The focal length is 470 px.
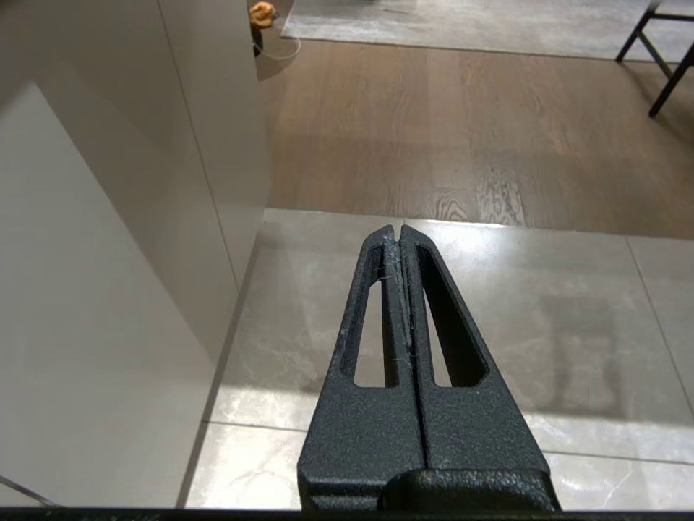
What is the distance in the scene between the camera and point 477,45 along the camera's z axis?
2059 millimetres

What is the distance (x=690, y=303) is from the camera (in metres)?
1.141

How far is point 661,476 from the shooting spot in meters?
0.875

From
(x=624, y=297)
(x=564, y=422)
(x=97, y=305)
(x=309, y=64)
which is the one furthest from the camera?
(x=309, y=64)

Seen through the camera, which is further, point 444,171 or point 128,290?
point 444,171

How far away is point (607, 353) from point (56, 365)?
1.060 m

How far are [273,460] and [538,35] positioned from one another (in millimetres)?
2133

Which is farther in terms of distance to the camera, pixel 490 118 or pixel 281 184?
pixel 490 118

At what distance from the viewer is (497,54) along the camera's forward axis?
2.010m

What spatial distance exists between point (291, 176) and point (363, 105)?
0.479m

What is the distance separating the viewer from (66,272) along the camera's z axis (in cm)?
43.7

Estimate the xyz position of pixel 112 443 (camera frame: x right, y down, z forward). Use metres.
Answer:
(-0.271, 0.212, 0.546)

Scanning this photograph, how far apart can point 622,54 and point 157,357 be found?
2.223 meters

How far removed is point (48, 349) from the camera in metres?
0.423

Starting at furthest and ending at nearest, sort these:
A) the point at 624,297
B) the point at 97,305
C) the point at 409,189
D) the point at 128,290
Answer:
the point at 409,189
the point at 624,297
the point at 128,290
the point at 97,305

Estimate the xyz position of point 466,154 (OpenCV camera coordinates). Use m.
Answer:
(0.389, -0.346, 1.541)

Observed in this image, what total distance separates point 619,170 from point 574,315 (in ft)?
2.142

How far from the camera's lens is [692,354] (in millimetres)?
1050

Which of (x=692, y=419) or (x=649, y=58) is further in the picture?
(x=649, y=58)

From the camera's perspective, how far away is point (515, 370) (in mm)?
1017

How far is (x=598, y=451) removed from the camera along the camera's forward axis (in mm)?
908

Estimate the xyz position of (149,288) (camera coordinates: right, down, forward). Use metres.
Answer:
(-0.252, 0.035, 0.606)

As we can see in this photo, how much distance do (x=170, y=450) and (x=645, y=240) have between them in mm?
1275
